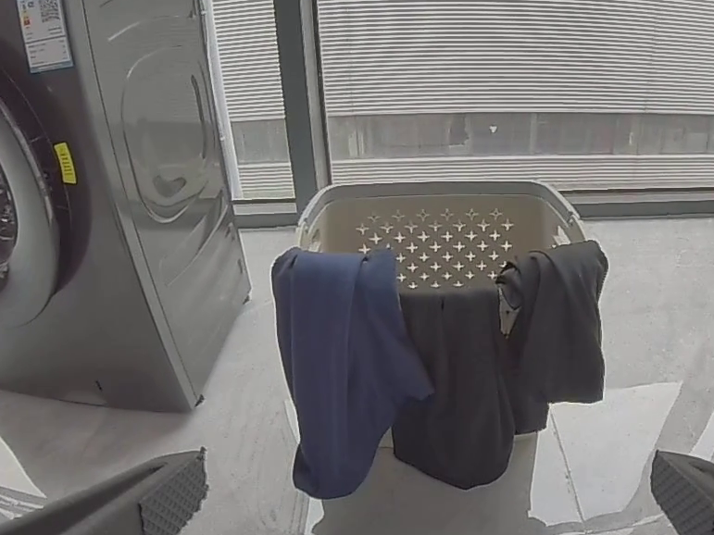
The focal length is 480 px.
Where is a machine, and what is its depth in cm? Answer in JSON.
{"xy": [17, 55], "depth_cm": 46.9}
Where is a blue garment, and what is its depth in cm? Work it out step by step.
Pixel: (350, 361)
Edge pixels: (285, 376), (421, 362)
Apparent span = √((421 - 285)² + (376 - 362)²) = 137 px
Physical span ≈ 16.5 cm
Distance from the camera = focal length × physical span / apparent span = 480 × 16.5 / 137 = 57.8 cm
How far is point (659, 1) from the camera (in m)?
1.210
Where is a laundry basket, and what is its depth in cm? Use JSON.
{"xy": [455, 232], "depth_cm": 80.9}
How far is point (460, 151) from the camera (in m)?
1.403
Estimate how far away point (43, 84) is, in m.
0.489
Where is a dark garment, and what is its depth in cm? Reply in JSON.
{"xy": [455, 435], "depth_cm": 59.8}
